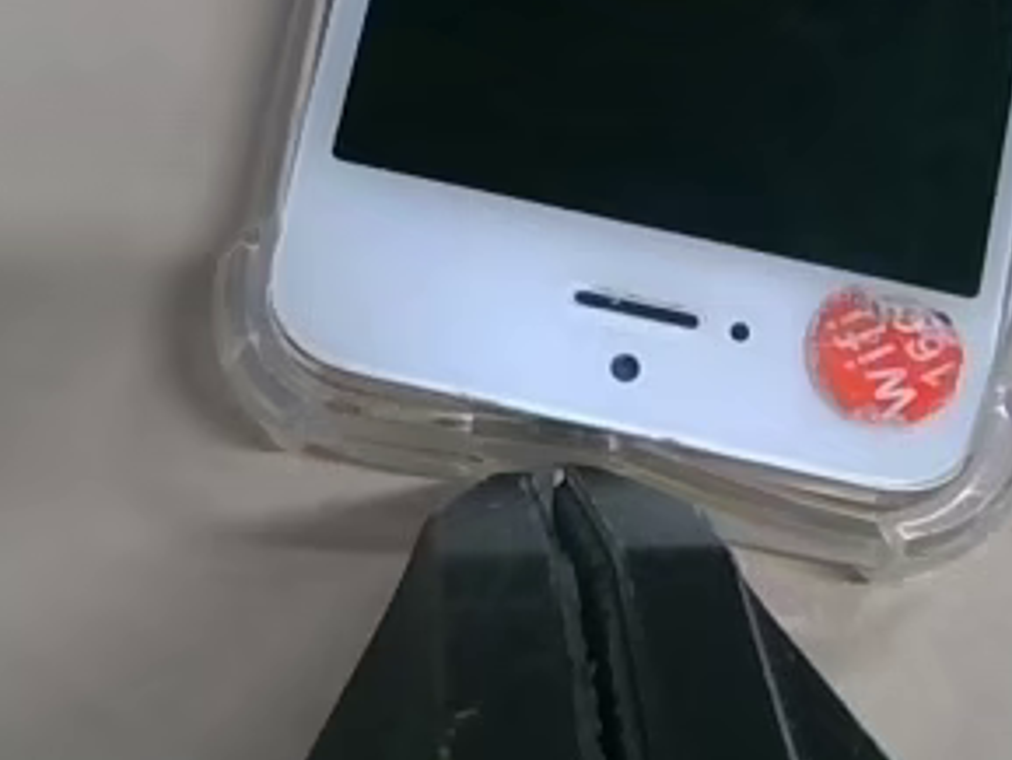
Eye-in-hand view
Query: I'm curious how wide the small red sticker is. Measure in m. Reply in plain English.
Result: roughly 0.012m
